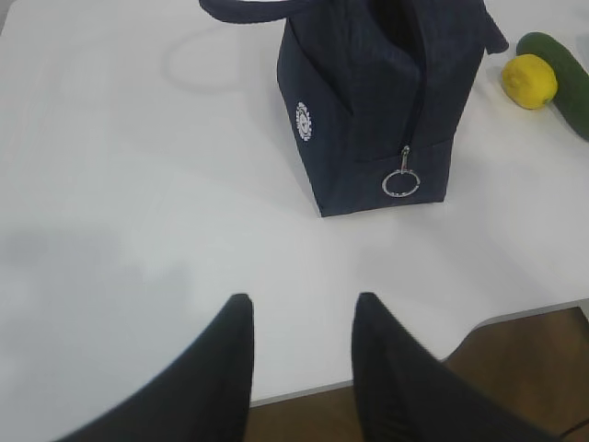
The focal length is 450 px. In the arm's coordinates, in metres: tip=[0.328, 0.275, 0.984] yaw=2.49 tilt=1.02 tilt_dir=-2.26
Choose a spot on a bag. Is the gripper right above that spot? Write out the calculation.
Bag: at (368, 102)
Spot straight below the gripper: below the picture
Gap right in the picture ≈ 0.054 m
Gap up in the picture ≈ 0.205 m
Picture right, in the arm's axes = (cos(yaw), sin(yaw)) = (cos(2.49), sin(2.49)) = (-0.795, 0.606)
Picture up, in the arm's axes = (-sin(yaw), cos(yaw)) = (-0.606, -0.795)
Move = gap right × picture right + gap up × picture up = 0.054 × (-0.795, 0.606) + 0.205 × (-0.606, -0.795) = (-0.167, -0.130) m
New position = tip + move = (0.328, 0.275) + (-0.167, -0.130) = (0.161, 0.145) m
Length of the move = √((-0.167)² + (-0.130)²) = 0.212 m
Lined up (within 0.02 m)? 0.212 ≥ 0.02, so no
